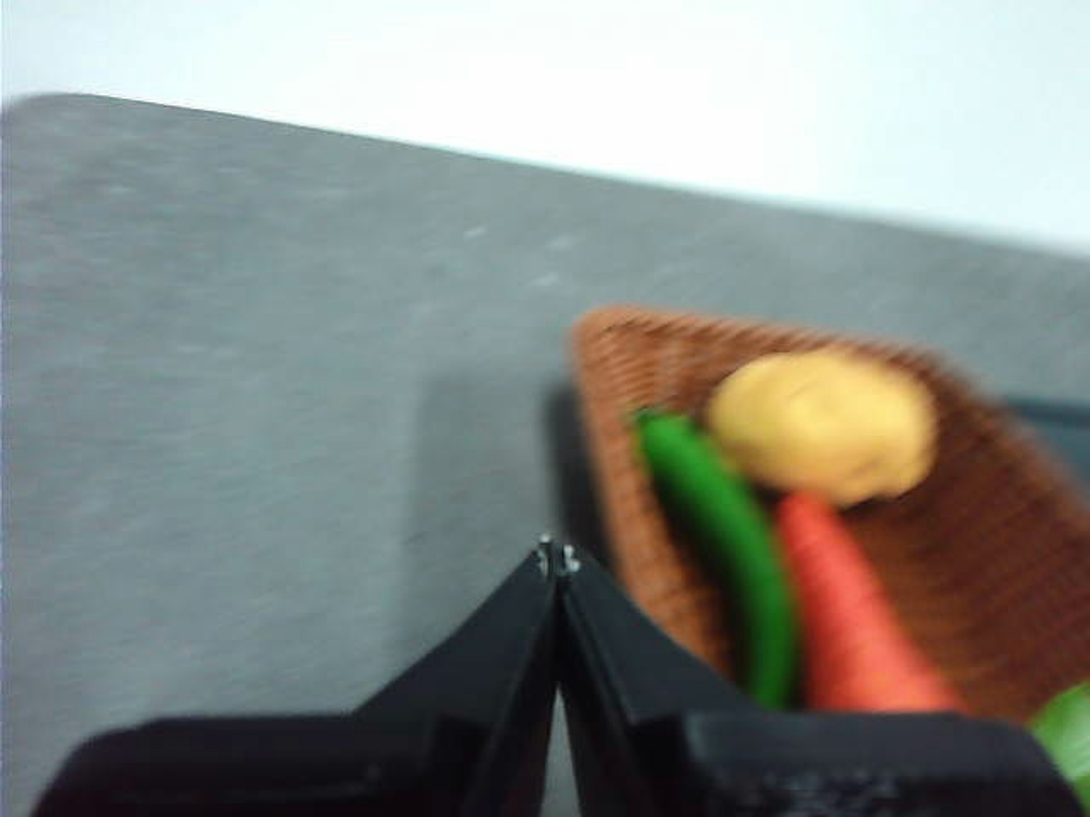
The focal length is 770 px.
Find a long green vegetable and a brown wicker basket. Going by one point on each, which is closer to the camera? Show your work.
Long green vegetable: pixel (722, 526), depth ~ 28.0 cm
Brown wicker basket: pixel (1005, 509), depth ~ 31.3 cm
Compare the depths: 28.0 < 31.3
Closer to the camera: long green vegetable
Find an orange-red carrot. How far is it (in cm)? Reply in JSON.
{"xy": [860, 623], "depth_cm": 24.9}
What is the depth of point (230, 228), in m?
0.496
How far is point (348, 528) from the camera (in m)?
0.298
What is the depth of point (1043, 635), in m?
0.281
